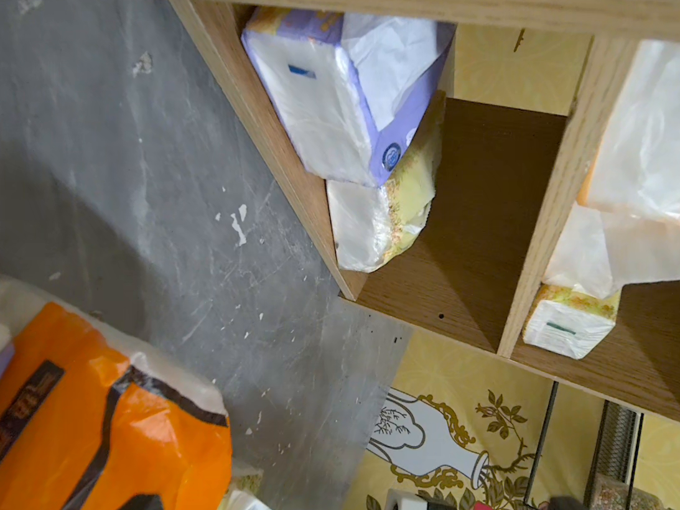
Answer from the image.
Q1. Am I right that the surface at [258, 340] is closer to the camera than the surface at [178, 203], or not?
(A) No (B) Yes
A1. A

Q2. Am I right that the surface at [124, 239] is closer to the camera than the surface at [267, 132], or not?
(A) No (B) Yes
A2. B

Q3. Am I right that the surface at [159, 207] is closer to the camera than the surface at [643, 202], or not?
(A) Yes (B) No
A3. B

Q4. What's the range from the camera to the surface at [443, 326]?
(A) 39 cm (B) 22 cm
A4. A

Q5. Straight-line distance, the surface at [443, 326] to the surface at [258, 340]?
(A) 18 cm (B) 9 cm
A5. A

